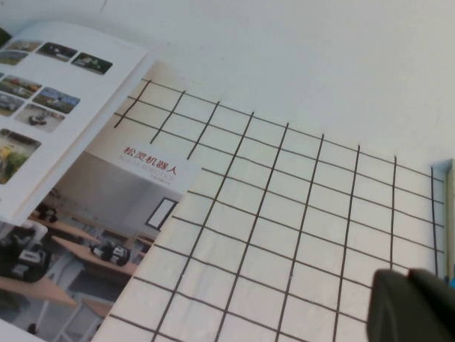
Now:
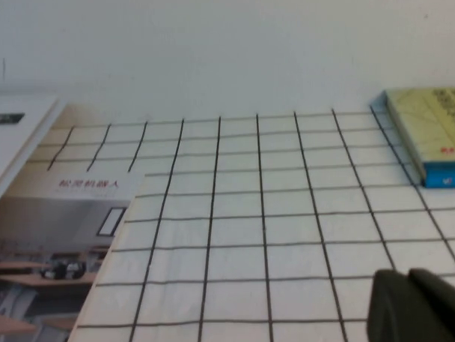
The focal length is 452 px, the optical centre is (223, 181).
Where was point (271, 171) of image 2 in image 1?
[316, 210]
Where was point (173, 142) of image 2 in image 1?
[236, 137]
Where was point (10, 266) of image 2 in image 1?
[66, 229]
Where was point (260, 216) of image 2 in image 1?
[291, 259]
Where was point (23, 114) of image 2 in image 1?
[111, 64]
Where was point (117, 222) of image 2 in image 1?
[165, 216]
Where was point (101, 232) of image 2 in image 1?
[150, 222]
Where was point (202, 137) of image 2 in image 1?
[264, 142]
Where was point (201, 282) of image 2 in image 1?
[222, 310]
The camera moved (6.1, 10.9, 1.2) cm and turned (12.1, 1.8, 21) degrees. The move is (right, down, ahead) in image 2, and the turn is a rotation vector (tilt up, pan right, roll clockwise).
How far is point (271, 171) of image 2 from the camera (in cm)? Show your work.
Match in image 1: (316, 210)
Lens distortion: small
Without the rotation = (316, 210) rotated by (-12.1, -1.8, -21) degrees = (326, 272)
Parallax in y = 272 - 171 = 101 px
Pixels from centre = 272 - 181 = 91 px
Depth = (focal length * move down - pixels from centre * move ahead) / parallax = (452 * 10.9 - 91 * 1.2) / 101 = (4926.8 - 109.2) / 101 = 4817.6 / 101 = 47.7 cm
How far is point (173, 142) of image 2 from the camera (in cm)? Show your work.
Match in image 1: (236, 137)
Lens distortion: small
Without the rotation = (236, 137) rotated by (-12.1, -1.8, -21) degrees = (223, 232)
Parallax in y = 232 - 142 = 90 px
Pixels from centre = 232 - 181 = 51 px
Depth = (focal length * move down - pixels from centre * move ahead) / parallax = (452 * 10.9 - 51 * 1.2) / 90 = (4926.8 - 61.2) / 90 = 4865.6 / 90 = 54.1 cm
